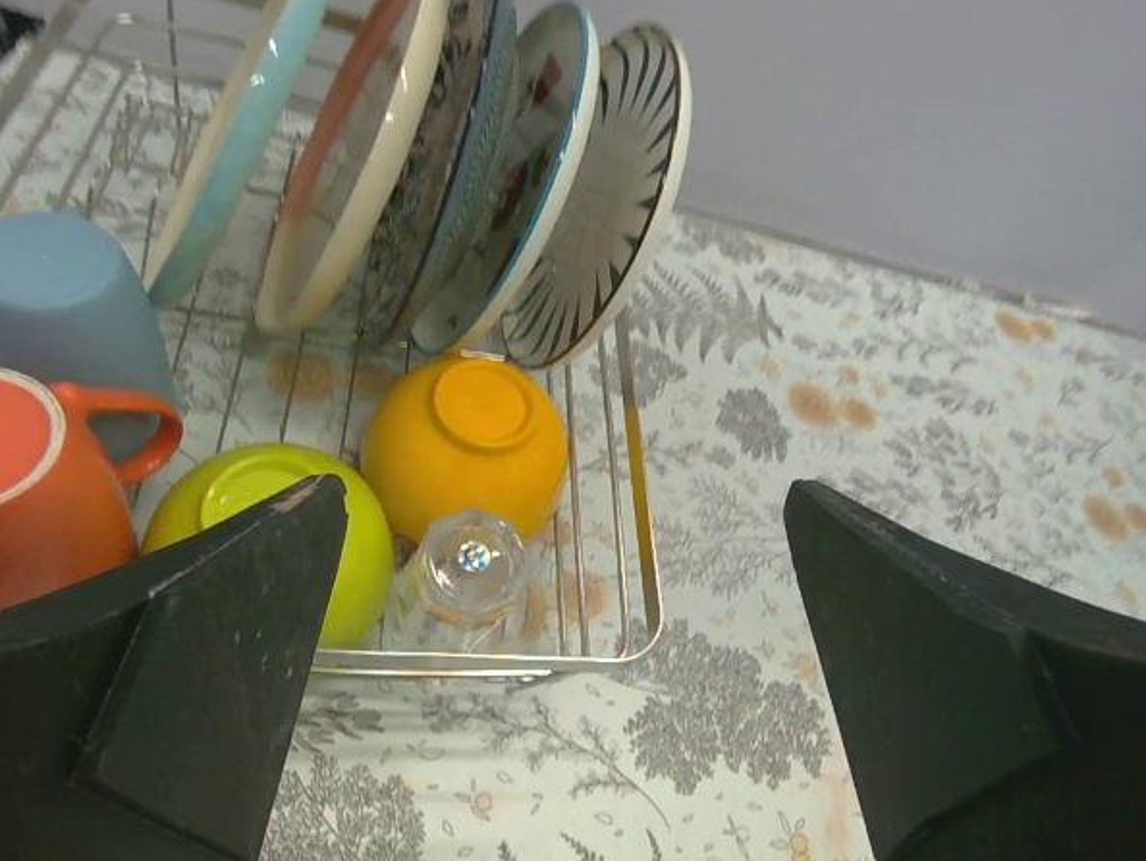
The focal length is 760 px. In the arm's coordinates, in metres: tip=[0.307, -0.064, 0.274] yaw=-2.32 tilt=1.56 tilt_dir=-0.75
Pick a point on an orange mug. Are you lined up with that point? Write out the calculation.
Orange mug: at (49, 504)
Spot straight below the gripper: (382, 781)
Error right in the picture ≈ -0.134 m
Error up in the picture ≈ 0.049 m
Picture right, in the arm's axes = (cos(yaw), sin(yaw)) = (cos(-2.32), sin(-2.32)) = (-0.681, -0.732)
Picture up, in the arm's axes = (-sin(yaw), cos(yaw)) = (0.732, -0.681)
Move = error right × picture right + error up × picture up = -0.134 × (-0.681, -0.732) + 0.049 × (0.732, -0.681) = (0.127, 0.065) m
Target = tip + move = (0.307, -0.064) + (0.127, 0.065) = (0.434, 0.001) m
Length of the move = √(0.127² + 0.065²) = 0.143 m
Lined up (within 0.02 m)? 0.143 ≥ 0.02, so no
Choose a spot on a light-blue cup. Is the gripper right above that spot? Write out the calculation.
Light-blue cup: at (60, 311)
Spot straight below the gripper: (382, 781)
Error right in the picture ≈ -0.156 m
Error up in the picture ≈ 0.118 m
Picture right, in the arm's axes = (cos(yaw), sin(yaw)) = (cos(-2.32), sin(-2.32)) = (-0.681, -0.732)
Picture up, in the arm's axes = (-sin(yaw), cos(yaw)) = (0.732, -0.681)
Move = error right × picture right + error up × picture up = -0.156 × (-0.681, -0.732) + 0.118 × (0.732, -0.681) = (0.193, 0.034) m
Target = tip + move = (0.307, -0.064) + (0.193, 0.034) = (0.500, -0.030) m
Length of the move = √(0.193² + 0.034²) = 0.196 m
Lined up (within 0.02 m)? 0.196 ≥ 0.02, so no
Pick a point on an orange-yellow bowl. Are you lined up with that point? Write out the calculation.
Orange-yellow bowl: at (463, 435)
Spot straight below the gripper: (382, 781)
Error right in the picture ≈ 0.004 m
Error up in the picture ≈ 0.131 m
Picture right, in the arm's axes = (cos(yaw), sin(yaw)) = (cos(-2.32), sin(-2.32)) = (-0.681, -0.732)
Picture up, in the arm's axes = (-sin(yaw), cos(yaw)) = (0.732, -0.681)
Move = error right × picture right + error up × picture up = 0.004 × (-0.681, -0.732) + 0.131 × (0.732, -0.681) = (0.093, -0.092) m
Target = tip + move = (0.307, -0.064) + (0.093, -0.092) = (0.400, -0.156) m
Length of the move = √(0.093² + (-0.092)²) = 0.131 m
Lined up (within 0.02 m)? 0.131 ≥ 0.02, so no
